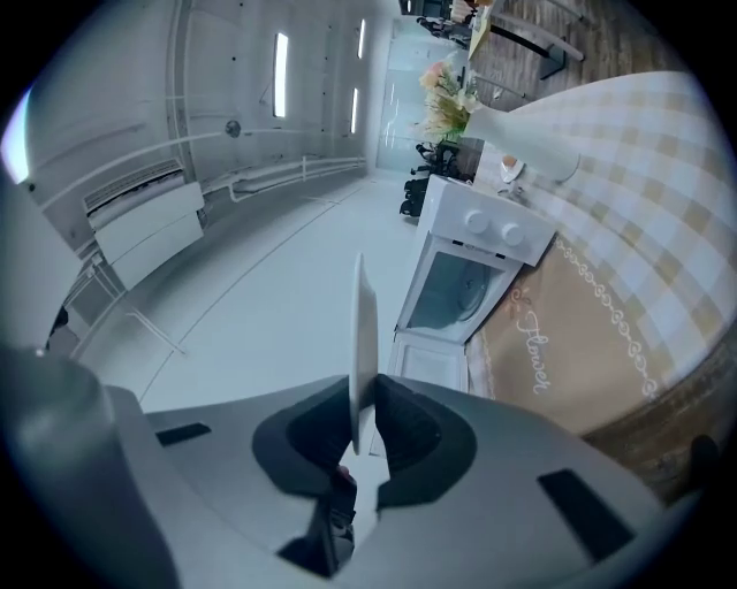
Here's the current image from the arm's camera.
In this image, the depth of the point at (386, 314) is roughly 101.0 cm.
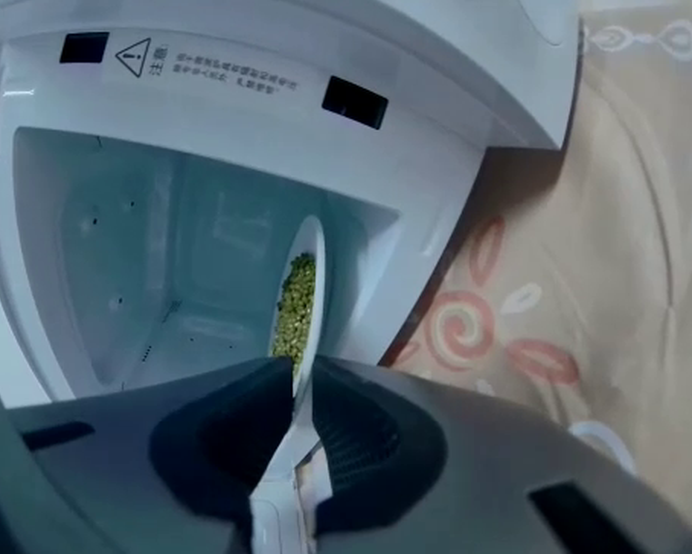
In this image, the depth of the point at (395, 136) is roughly 7.2 cm.
